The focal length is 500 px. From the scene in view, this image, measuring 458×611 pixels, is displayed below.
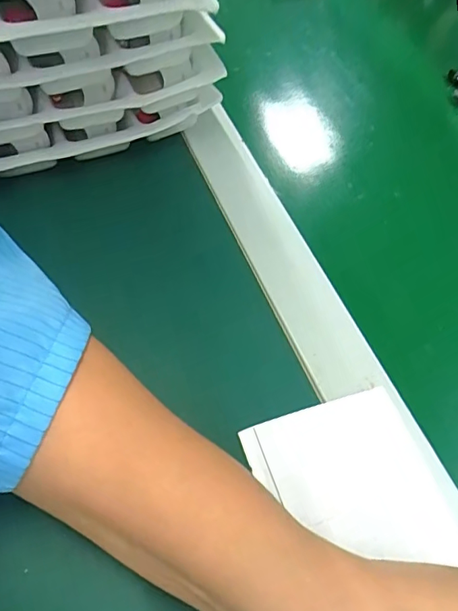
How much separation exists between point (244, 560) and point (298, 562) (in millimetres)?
16

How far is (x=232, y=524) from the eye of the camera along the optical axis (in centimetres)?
15.6

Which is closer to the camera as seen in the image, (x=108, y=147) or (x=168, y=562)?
(x=168, y=562)

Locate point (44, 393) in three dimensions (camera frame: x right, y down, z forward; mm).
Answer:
(-64, 31, 172)

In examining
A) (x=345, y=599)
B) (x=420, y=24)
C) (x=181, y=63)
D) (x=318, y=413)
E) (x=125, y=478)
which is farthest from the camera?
(x=420, y=24)

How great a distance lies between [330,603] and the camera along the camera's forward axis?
0.472 ft

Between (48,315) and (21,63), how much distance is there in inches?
5.96

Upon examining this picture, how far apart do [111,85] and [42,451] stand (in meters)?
0.23

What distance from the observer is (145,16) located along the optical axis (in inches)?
9.71

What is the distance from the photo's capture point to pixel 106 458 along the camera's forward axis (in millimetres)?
169

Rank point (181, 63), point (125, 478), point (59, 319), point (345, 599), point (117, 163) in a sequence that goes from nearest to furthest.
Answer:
1. point (345, 599)
2. point (125, 478)
3. point (59, 319)
4. point (181, 63)
5. point (117, 163)

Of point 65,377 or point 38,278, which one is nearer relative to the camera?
point 65,377

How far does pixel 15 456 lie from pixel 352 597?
116 mm

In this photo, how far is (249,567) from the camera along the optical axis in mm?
151

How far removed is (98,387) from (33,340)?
0.03 metres

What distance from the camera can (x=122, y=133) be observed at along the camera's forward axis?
0.32m

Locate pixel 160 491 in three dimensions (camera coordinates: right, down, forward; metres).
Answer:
(-0.022, 0.060, 0.161)

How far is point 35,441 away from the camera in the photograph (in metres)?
0.17

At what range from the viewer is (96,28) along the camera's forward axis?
0.25m

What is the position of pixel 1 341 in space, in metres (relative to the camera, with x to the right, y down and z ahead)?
(-0.080, 0.013, 0.174)

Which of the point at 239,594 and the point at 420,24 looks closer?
the point at 239,594

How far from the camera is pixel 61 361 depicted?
179 mm

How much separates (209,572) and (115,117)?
25.7 cm
